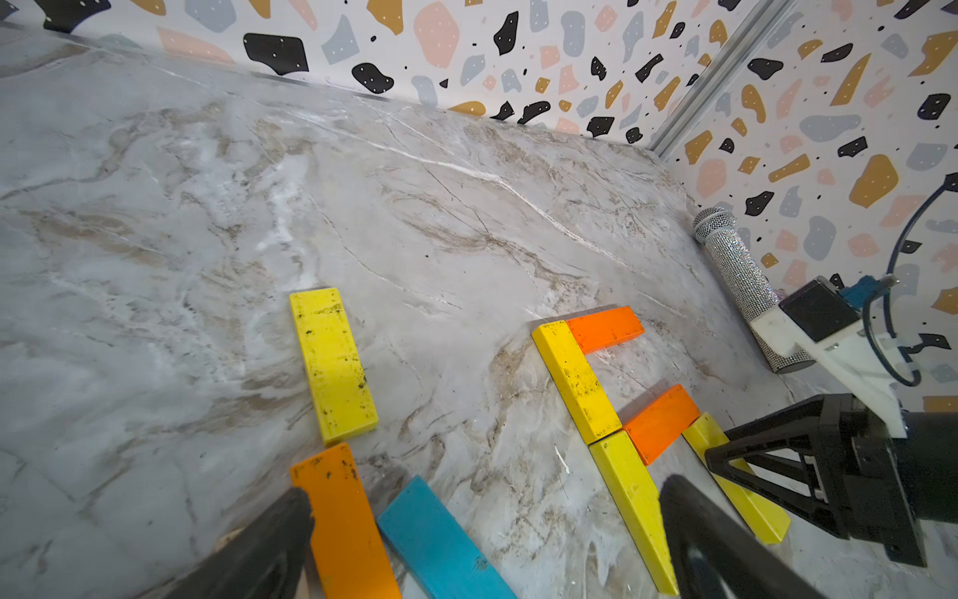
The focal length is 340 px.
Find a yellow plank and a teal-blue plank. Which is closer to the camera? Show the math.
Yellow plank: pixel (344, 404), depth ≈ 18.6 cm
Teal-blue plank: pixel (454, 572), depth ≈ 16.4 cm
Compare the depths: 16.4 < 18.6
Answer: teal-blue plank
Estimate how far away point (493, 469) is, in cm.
21.3
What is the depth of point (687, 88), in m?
0.600
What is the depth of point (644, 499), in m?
0.226
